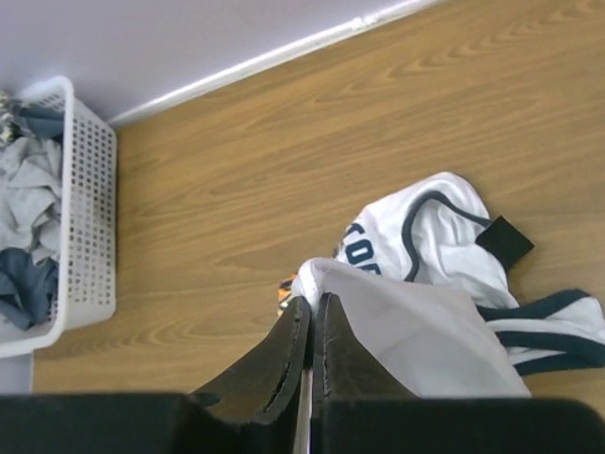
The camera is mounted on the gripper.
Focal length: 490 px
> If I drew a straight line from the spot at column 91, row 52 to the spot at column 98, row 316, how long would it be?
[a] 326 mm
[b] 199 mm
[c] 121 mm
a
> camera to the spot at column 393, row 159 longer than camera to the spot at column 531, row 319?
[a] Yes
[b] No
a
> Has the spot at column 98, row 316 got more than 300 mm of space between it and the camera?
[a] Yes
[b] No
a
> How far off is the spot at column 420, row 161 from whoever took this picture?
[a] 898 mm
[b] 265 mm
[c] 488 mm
c
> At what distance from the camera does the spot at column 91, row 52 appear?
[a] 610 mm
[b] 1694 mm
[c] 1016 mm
a
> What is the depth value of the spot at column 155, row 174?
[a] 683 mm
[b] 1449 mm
a
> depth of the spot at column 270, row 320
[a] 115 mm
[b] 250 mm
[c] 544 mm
c
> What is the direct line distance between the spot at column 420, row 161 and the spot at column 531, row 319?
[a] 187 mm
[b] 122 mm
a
